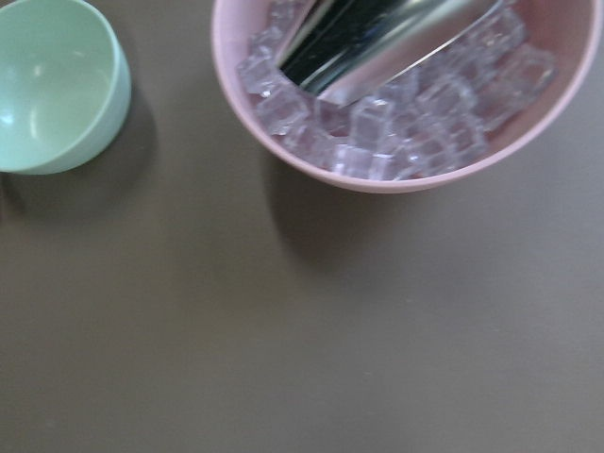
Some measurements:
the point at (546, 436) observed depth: 31 cm
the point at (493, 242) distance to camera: 33 cm
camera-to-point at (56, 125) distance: 36 cm
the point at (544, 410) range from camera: 31 cm
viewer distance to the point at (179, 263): 33 cm
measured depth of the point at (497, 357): 32 cm
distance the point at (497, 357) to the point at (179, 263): 25 cm
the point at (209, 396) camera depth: 32 cm
